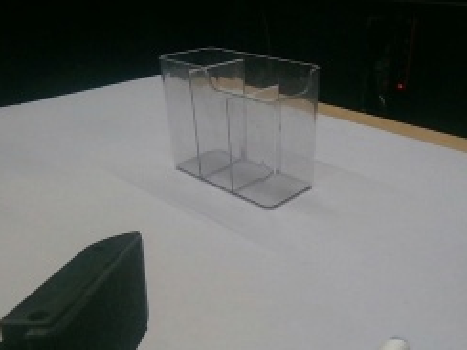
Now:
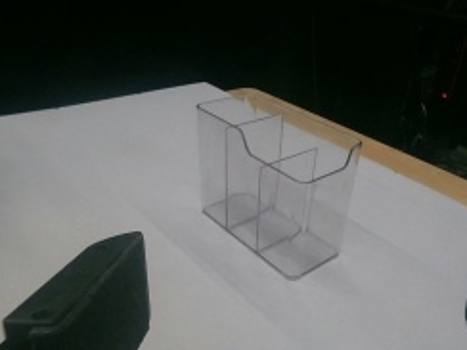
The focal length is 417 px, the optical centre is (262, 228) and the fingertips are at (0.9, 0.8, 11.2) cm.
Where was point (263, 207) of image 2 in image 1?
[234, 159]
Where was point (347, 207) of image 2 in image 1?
[313, 152]
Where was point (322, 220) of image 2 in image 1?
[292, 163]
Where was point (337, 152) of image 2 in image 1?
[299, 80]
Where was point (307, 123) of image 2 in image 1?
[266, 64]
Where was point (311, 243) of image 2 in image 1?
[284, 181]
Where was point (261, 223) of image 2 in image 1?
[234, 170]
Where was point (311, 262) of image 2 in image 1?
[286, 194]
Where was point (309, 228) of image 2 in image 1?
[280, 170]
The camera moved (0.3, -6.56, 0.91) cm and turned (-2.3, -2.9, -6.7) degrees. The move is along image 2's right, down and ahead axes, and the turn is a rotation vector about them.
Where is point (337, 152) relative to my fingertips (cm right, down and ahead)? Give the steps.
In image 1: (299, 80)
Lens distortion: small
With the camera's turn undone = (299, 80) rotated by (2.3, 2.9, 6.7) degrees = (340, 67)
Shift in y = 67 - 152 = -85 px
Pixels from centre = 67 - 228 = -161 px
Depth = (focal length * move down - pixels from centre * move ahead) / shift = (417 * (-6.56) - (-161) * 0.91) / (-85) = (-2735.52 - (-146.51)) / (-85) = -2589.01 / (-85) = 30.5 cm
Right of the camera = (x - centre x) * depth / focal length = (337 - 262) * 30.5 / 417 = 5.5 cm
Down from the camera = (y - centre y) * depth / focal length = (152 - 228) * 30.5 / 417 = -5.6 cm
From the fingertips = (right, down, depth) - fingertips = (5.5, -5.6, 30.5) - (0.9, 0.8, 11.2) = (4.6, -6.4, 19.3) cm
Between the fingers? no
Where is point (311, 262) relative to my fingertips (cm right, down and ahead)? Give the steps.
In image 1: (286, 194)
Lens distortion: small
With the camera's turn undone = (286, 194) rotated by (2.3, 2.9, 6.7) degrees = (312, 181)
Shift in y = 181 - 262 = -81 px
Pixels from centre = 181 - 228 = -47 px
Depth = (focal length * move down - pixels from centre * move ahead) / shift = (417 * (-6.56) - (-47) * 0.91) / (-81) = (-2735.52 - (-42.77)) / (-81) = -2692.75 / (-81) = 33.2 cm
Right of the camera = (x - centre x) * depth / focal length = (311 - 262) * 33.2 / 417 = 3.9 cm
Down from the camera = (y - centre y) * depth / focal length = (262 - 228) * 33.2 / 417 = 2.7 cm
From the fingertips = (right, down, depth) - fingertips = (3.9, 2.7, 33.2) - (0.9, 0.8, 11.2) = (3.0, 1.9, 22.0) cm
Between the fingers? no
